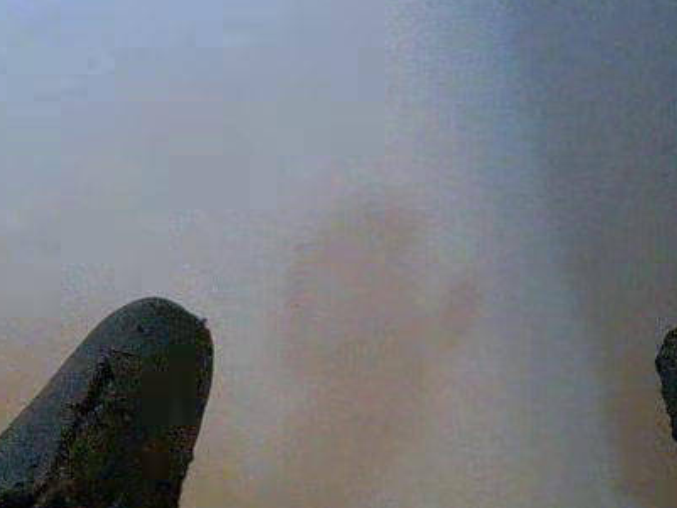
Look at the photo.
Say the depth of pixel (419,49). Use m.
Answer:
It's about 0.317 m away.
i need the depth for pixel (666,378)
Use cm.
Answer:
The depth is 9.9 cm.
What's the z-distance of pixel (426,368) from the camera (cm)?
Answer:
Pixel (426,368) sits about 46.3 cm away.
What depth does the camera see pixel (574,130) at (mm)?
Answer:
The depth is 348 mm.
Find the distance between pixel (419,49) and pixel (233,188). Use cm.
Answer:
I'd say 11.9 cm.
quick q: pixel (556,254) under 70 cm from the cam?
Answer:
yes
